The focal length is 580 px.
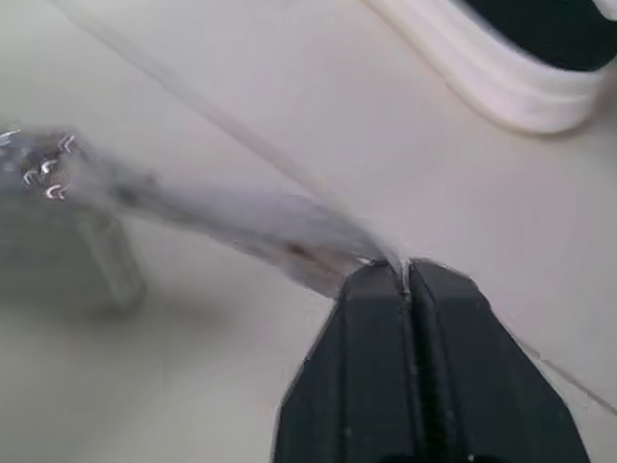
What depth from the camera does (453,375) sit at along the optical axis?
65 millimetres

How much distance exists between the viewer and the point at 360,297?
0.078 metres

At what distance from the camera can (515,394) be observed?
63 mm

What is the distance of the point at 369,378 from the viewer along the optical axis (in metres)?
0.064

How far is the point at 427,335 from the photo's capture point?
0.072 metres

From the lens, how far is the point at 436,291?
7.9cm
